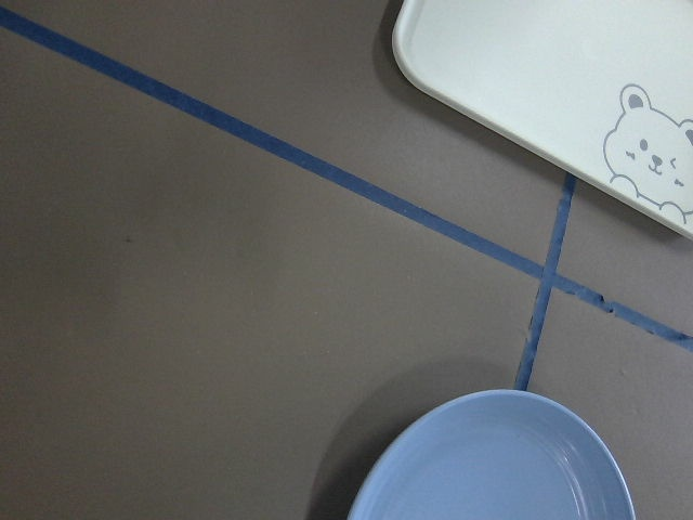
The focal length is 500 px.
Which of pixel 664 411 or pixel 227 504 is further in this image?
pixel 664 411

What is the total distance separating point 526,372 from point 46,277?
28.9 cm

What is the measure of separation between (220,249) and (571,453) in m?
0.256

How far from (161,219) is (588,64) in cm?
32.9

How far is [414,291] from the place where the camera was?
1.031 ft

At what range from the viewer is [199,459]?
0.263 metres

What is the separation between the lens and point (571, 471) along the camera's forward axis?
330mm

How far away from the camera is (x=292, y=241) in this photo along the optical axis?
29.3 centimetres

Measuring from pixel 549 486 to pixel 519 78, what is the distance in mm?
278

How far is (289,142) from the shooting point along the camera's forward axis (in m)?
0.299

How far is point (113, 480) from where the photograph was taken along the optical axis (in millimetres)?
249

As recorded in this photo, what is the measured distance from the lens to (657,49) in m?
0.408

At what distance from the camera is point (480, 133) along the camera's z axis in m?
0.344

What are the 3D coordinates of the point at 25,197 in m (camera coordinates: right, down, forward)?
(-0.161, -0.033, 0.251)

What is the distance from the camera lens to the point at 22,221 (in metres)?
0.249

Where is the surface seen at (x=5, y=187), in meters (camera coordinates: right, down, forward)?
(-0.169, -0.037, 0.248)

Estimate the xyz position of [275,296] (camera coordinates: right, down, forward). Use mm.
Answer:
(-40, 19, 286)

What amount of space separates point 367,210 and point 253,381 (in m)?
0.121

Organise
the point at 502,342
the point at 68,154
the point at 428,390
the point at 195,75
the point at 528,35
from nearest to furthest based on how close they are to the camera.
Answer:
the point at 68,154 < the point at 195,75 < the point at 428,390 < the point at 502,342 < the point at 528,35

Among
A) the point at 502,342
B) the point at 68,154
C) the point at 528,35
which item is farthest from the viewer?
the point at 528,35

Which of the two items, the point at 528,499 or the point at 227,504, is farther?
the point at 528,499

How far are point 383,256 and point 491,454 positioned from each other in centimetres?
14.1

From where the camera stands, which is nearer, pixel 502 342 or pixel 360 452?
pixel 360 452
